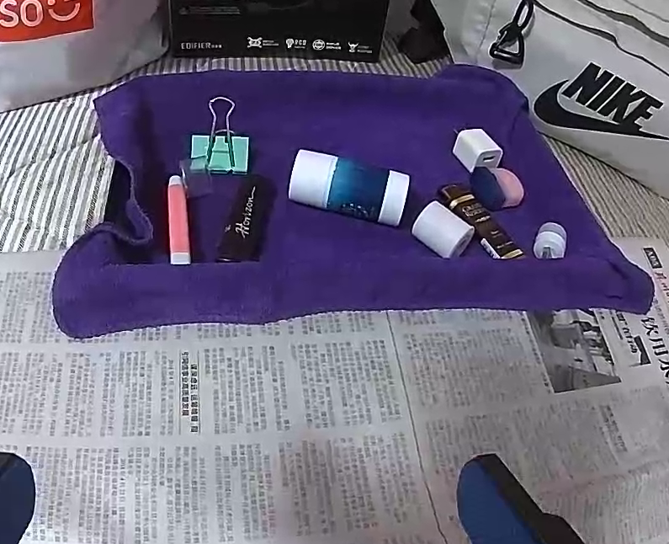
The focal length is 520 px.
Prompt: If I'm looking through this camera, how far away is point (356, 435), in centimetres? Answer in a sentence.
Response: The distance between the camera and point (356, 435) comes out to 26.1 centimetres.

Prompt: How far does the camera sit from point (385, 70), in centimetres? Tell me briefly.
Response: Point (385, 70) appears at a camera distance of 50.5 centimetres.

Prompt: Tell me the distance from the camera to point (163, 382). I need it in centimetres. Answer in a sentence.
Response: In this image, the depth of point (163, 382) is roughly 26.4 centimetres.

